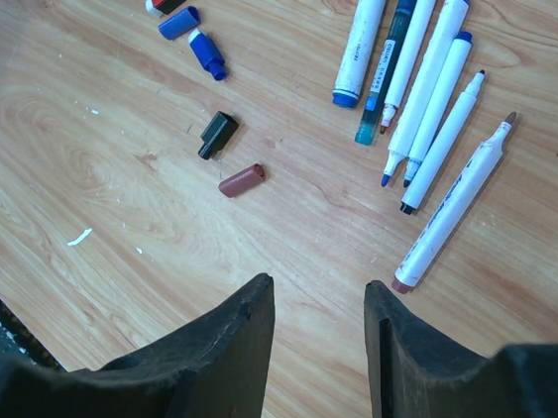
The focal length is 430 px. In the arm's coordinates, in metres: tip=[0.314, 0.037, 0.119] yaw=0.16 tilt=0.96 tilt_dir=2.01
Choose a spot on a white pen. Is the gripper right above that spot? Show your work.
White pen: pixel (413, 197)
Where the gripper would land: (393, 270)
Offset right in the picture ≈ 0.014 m
Offset up in the picture ≈ 0.041 m
Picture right, in the arm's axes = (cos(yaw), sin(yaw)) = (cos(0.16), sin(0.16)) = (0.987, 0.159)
Picture up, in the arm's axes = (-sin(yaw), cos(yaw)) = (-0.159, 0.987)
Move = offset right × picture right + offset up × picture up = 0.014 × (0.987, 0.159) + 0.041 × (-0.159, 0.987) = (0.007, 0.043) m
Target = tip + move = (0.314, 0.037) + (0.007, 0.043) = (0.321, 0.080) m
Length of the move = √(0.007² + 0.043²) = 0.044 m
Lined up (within 0.02 m)? 0.044 ≥ 0.02, so no
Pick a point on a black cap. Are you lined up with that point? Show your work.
Black cap: pixel (220, 129)
Where the gripper would land: (393, 270)
Offset right in the picture ≈ -0.115 m
Offset up in the picture ≈ 0.093 m
Picture right, in the arm's axes = (cos(yaw), sin(yaw)) = (cos(0.16), sin(0.16)) = (0.987, 0.159)
Picture up, in the arm's axes = (-sin(yaw), cos(yaw)) = (-0.159, 0.987)
Move = offset right × picture right + offset up × picture up = -0.115 × (0.987, 0.159) + 0.093 × (-0.159, 0.987) = (-0.128, 0.074) m
Target = tip + move = (0.314, 0.037) + (-0.128, 0.074) = (0.186, 0.111) m
Length of the move = √((-0.128)² + 0.074²) = 0.148 m
Lined up (within 0.02 m)? 0.148 ≥ 0.02, so no
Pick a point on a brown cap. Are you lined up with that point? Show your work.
Brown cap: pixel (250, 177)
Where the gripper would land: (393, 270)
Offset right in the picture ≈ -0.095 m
Offset up in the picture ≈ 0.061 m
Picture right, in the arm's axes = (cos(yaw), sin(yaw)) = (cos(0.16), sin(0.16)) = (0.987, 0.159)
Picture up, in the arm's axes = (-sin(yaw), cos(yaw)) = (-0.159, 0.987)
Move = offset right × picture right + offset up × picture up = -0.095 × (0.987, 0.159) + 0.061 × (-0.159, 0.987) = (-0.103, 0.045) m
Target = tip + move = (0.314, 0.037) + (-0.103, 0.045) = (0.211, 0.082) m
Length of the move = √((-0.103)² + 0.045²) = 0.112 m
Lined up (within 0.02 m)? 0.112 ≥ 0.02, so no
